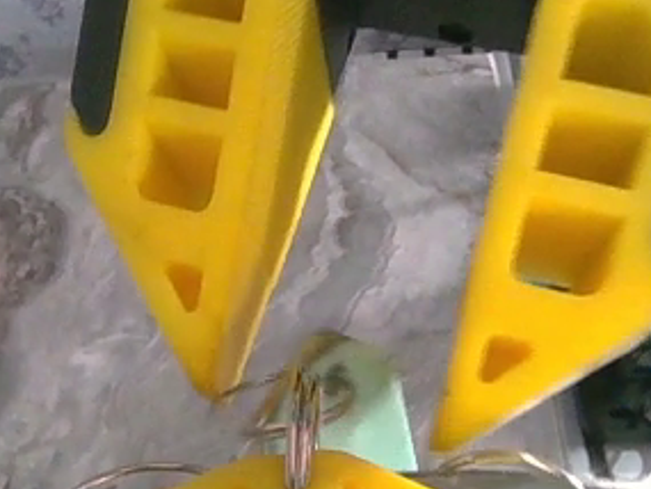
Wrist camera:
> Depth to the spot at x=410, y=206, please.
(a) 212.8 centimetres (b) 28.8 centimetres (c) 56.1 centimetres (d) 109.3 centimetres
(c) 56.1 centimetres
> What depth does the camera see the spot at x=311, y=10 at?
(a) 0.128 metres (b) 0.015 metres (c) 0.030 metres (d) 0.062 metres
(a) 0.128 metres
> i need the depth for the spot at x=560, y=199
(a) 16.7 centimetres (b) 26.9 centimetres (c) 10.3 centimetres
(c) 10.3 centimetres
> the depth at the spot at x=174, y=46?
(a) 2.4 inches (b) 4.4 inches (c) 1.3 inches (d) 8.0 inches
(b) 4.4 inches
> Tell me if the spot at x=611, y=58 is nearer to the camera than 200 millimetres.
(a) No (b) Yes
(b) Yes
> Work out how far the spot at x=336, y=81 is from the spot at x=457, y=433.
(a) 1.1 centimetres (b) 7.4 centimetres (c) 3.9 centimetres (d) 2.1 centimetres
(b) 7.4 centimetres
